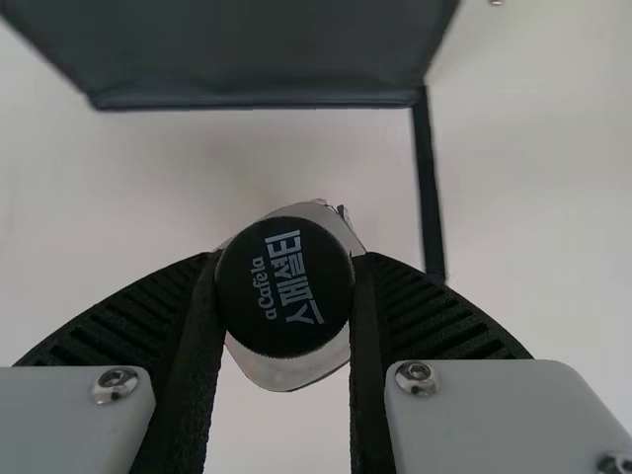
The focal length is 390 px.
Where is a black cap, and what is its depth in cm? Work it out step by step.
Position in the image: (283, 276)
Edge pixels: (278, 218), (292, 356)
Apparent span = √((292 − 278)² + (356 − 218)²) = 139 px
Physical span ≈ 3.6 cm
Depth = focal length × physical span ÷ apparent span = 390 × 3.6 ÷ 139 = 10.1 cm
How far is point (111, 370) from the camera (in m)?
0.07
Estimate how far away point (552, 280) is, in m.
0.32
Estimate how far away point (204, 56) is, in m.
0.29
